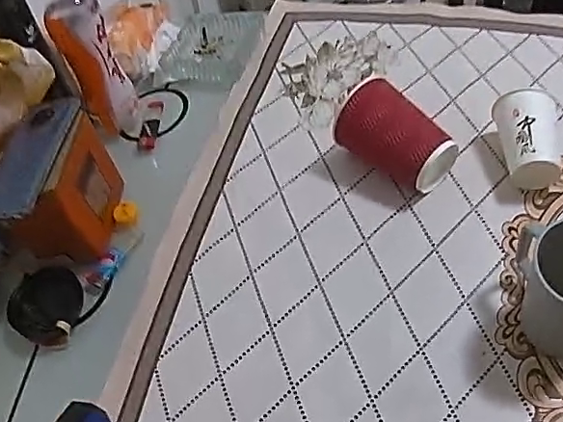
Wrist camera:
[request] In the camera image, is it false that the white printed cup near <527, 139> isn't on the red ribbed cup near <392, 149>'s left?
a. yes
b. no
[reply] b. no
[request] Suppose a light puff of air blows the white printed cup near <527, 139> slightly toward the camera's left. Do the white printed cup near <527, 139> and the red ribbed cup near <392, 149> end up further apart or closer together?
a. closer together
b. further apart
[reply] a. closer together
